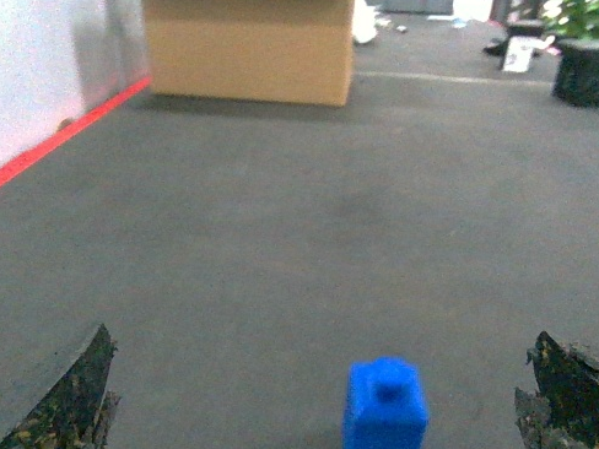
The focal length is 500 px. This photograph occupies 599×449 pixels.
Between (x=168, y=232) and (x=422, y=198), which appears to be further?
(x=422, y=198)

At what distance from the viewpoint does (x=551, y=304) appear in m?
0.520

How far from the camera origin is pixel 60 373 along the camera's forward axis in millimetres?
80

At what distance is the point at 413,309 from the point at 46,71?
0.800 metres

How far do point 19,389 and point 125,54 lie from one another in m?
1.305

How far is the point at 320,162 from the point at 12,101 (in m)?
0.530

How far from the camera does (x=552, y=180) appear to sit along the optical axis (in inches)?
32.07

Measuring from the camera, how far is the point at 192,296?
0.511 metres

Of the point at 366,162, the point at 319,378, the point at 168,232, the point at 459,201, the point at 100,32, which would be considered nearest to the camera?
the point at 319,378

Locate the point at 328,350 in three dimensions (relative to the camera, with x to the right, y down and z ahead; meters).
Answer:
(0.026, 0.114, 0.448)

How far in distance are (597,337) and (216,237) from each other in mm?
422

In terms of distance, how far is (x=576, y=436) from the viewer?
3.32 inches

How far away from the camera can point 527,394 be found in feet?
0.325

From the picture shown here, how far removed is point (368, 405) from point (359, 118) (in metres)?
0.837

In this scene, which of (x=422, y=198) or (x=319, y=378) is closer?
(x=319, y=378)

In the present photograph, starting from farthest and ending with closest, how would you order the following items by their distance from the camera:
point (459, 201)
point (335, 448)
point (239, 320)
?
point (459, 201)
point (239, 320)
point (335, 448)

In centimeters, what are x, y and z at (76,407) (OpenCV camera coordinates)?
(-3.7, 3.1, 8.1)

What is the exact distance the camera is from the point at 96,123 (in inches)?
39.01

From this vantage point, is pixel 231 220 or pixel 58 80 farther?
pixel 58 80

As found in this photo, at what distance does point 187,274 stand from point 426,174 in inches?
17.60

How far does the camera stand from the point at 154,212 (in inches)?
26.49

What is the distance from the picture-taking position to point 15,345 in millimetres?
441

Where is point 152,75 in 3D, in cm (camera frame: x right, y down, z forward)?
(-34.1, -34.8, 115.3)
